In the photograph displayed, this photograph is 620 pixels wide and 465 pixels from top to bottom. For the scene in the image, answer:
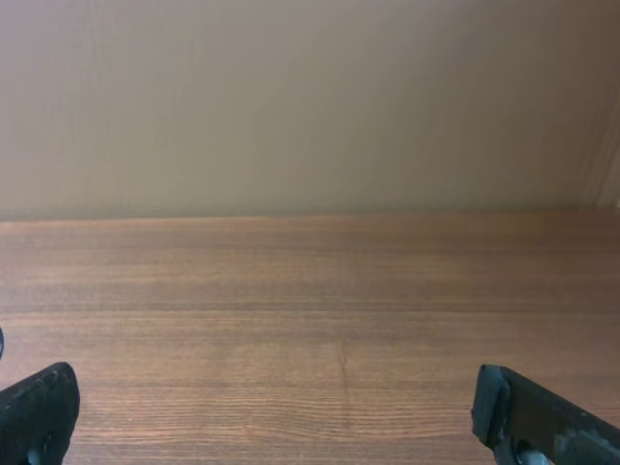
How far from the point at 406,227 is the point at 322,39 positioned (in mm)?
279

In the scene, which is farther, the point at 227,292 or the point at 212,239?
the point at 212,239

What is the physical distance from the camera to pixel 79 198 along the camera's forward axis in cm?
61.0

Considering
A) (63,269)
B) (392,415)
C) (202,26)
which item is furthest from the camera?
(202,26)

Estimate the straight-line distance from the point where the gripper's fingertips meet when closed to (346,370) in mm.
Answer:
272

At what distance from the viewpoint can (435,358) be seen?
368 mm

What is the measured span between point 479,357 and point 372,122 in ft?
1.173

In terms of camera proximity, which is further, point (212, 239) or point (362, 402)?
point (212, 239)

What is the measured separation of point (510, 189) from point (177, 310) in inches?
20.93

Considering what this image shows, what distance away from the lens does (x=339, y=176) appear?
24.98 inches

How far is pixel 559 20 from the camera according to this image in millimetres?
568

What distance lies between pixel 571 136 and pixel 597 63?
10.0 centimetres

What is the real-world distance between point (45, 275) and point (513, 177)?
0.663 meters

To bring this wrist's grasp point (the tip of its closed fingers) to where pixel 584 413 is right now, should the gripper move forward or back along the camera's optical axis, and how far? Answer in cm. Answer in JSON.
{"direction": "back", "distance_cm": 2.2}

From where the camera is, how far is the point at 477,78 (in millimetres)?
590

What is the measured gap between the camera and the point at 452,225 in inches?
24.11

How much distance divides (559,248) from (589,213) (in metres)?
0.158

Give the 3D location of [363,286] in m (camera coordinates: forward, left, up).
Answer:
(0.465, -0.058, -0.059)

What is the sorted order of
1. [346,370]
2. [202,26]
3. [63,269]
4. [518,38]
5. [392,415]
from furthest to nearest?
[518,38] → [202,26] → [63,269] → [346,370] → [392,415]

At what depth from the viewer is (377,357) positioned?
0.367m

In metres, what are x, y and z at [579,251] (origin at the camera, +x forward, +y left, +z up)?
(0.546, -0.338, -0.024)

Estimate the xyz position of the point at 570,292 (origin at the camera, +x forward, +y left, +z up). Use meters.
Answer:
(0.462, -0.276, -0.064)

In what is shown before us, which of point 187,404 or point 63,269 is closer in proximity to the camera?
point 187,404

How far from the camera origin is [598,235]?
0.590m

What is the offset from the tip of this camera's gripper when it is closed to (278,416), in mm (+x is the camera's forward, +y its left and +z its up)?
(213, 17, -101)

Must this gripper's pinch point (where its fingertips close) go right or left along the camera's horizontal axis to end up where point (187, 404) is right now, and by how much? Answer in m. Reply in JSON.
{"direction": "left", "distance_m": 0.087}

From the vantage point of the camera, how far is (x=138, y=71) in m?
0.544
